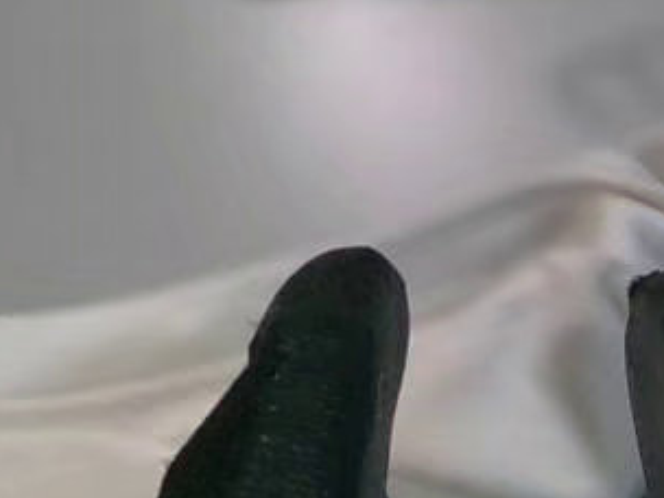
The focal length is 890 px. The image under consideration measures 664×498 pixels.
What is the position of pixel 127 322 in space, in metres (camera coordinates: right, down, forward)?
(-0.059, 0.022, 0.265)

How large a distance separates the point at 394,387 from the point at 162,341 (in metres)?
0.184

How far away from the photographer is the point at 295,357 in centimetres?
7.5

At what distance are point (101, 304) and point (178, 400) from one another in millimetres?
44

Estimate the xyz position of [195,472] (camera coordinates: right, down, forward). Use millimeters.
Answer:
(-10, 17, 67)

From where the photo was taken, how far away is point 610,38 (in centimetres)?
25.9

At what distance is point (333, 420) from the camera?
0.069m

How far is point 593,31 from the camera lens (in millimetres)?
263

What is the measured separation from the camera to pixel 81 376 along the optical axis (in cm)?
26.2

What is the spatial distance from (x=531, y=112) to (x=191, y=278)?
111 mm

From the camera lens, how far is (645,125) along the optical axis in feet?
0.775

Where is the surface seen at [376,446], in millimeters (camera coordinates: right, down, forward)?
(4, 16, 72)

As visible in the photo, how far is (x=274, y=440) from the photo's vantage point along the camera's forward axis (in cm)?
6.7

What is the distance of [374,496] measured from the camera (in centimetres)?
6.9

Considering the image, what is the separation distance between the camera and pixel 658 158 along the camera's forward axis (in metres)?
0.227
